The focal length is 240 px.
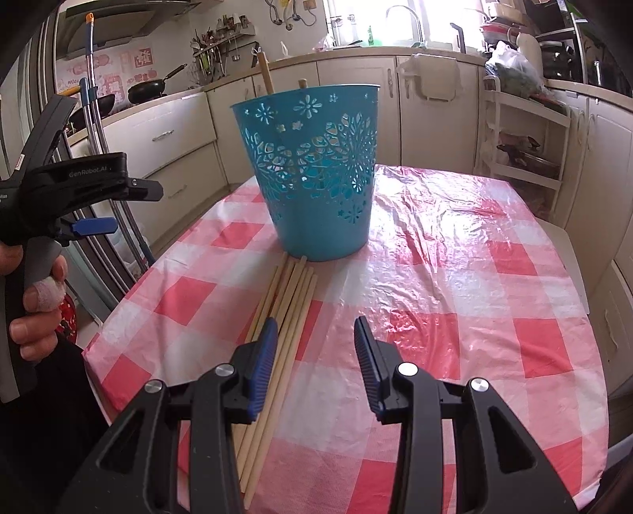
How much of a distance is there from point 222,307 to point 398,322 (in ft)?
0.494

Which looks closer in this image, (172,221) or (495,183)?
(495,183)

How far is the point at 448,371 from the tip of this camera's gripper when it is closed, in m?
0.093

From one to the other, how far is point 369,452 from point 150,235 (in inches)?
51.83

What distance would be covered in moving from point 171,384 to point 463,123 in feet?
4.031

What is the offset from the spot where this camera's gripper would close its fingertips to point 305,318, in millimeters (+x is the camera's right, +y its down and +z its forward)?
(-10, 6, 59)

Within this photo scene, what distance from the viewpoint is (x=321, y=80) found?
905 mm

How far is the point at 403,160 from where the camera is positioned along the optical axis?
3.416 feet

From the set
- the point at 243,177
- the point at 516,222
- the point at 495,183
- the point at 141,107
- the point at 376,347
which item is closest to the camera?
the point at 376,347

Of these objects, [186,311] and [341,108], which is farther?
[186,311]

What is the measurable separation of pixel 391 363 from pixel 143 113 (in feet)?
4.350

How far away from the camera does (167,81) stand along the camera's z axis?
1.206 m

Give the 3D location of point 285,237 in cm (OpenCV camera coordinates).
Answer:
(-3.0, -2.7, 23.6)

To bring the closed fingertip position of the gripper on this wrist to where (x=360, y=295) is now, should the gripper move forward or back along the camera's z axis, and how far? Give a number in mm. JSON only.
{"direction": "forward", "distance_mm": 71}

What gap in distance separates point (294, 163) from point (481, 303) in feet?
0.622

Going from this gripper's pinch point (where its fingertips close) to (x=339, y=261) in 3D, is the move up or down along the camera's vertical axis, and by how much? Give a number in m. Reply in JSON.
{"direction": "up", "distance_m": 0.040}

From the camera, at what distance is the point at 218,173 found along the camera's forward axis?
1430 millimetres

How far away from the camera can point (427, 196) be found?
319 mm

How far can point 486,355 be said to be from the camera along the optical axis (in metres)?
0.133

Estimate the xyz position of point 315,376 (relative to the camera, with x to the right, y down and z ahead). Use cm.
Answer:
(0.0, 7.3, 14.9)

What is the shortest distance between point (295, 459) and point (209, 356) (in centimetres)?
10.2

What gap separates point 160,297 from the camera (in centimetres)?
22.2

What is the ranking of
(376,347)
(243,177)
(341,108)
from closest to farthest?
1. (376,347)
2. (341,108)
3. (243,177)

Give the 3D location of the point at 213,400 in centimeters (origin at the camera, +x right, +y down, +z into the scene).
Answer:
(-3.2, 4.2, 6.2)

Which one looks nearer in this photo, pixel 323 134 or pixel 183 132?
pixel 323 134

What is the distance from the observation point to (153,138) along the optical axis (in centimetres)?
87.7

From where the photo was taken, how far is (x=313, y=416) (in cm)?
12.7
